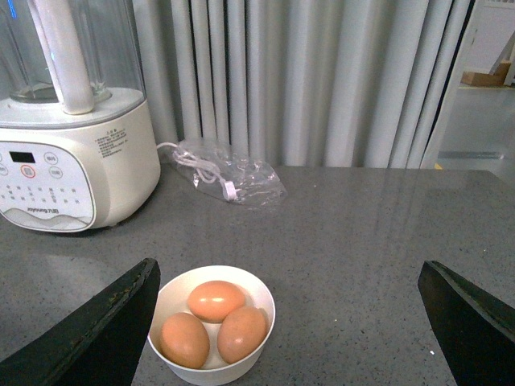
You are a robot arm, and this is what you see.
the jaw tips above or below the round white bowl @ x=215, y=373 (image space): Above
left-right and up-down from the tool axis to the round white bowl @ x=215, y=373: Left: 4.3 centimetres / down: 18.2 centimetres
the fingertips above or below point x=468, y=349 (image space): Above
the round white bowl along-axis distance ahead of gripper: 7.5 centimetres
